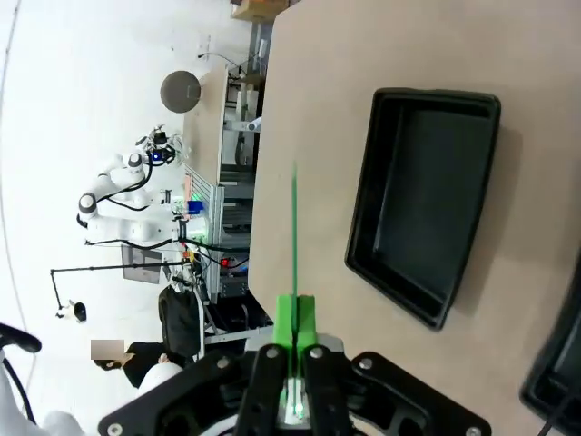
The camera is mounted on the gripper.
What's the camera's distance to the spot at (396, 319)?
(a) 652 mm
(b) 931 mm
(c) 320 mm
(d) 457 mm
(c)
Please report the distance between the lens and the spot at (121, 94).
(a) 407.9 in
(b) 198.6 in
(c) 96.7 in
(c)
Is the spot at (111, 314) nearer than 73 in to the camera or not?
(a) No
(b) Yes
(a)
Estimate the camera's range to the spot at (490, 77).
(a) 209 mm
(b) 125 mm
(a)
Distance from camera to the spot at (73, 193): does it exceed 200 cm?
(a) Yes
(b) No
(a)
